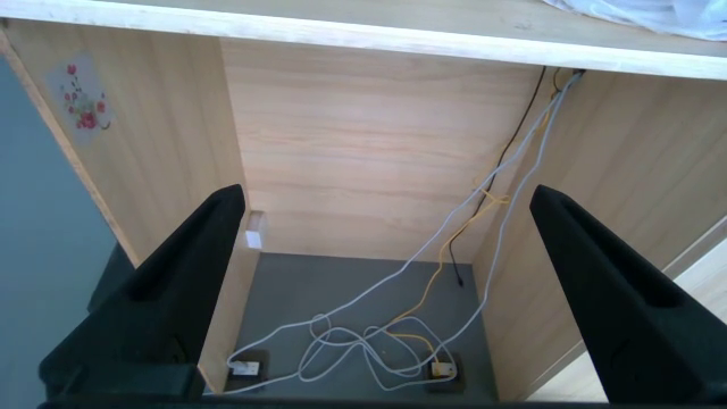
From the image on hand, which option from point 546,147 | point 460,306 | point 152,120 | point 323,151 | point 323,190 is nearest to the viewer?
point 152,120

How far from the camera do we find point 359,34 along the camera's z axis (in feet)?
0.98

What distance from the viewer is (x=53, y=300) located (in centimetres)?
103.0

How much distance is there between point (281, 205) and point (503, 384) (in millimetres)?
781

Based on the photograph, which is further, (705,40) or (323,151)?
(323,151)

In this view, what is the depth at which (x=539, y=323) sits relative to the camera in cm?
89.0

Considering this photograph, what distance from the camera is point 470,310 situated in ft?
3.94

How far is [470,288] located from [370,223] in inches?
15.34

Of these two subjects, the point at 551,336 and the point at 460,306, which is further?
the point at 460,306

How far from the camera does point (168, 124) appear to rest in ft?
1.99

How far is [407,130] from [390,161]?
0.10m

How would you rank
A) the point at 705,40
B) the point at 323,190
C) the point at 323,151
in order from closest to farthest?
the point at 705,40, the point at 323,151, the point at 323,190

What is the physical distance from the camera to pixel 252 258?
3.904ft

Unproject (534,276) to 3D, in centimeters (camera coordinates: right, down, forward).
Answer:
(39.8, 13.5, 91.7)

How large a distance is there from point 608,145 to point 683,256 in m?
0.24

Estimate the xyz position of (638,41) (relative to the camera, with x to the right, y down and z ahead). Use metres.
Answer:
(0.228, -0.150, 0.323)

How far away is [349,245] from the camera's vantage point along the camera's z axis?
1.25 m

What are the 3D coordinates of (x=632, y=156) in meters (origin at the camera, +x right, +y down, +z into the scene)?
(0.441, -0.106, 0.641)

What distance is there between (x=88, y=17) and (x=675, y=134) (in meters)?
0.72

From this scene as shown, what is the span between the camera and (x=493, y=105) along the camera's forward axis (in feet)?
2.90

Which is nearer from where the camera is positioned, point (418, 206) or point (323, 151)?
point (323, 151)

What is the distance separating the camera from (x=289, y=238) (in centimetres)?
122.0

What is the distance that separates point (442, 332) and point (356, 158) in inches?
22.59
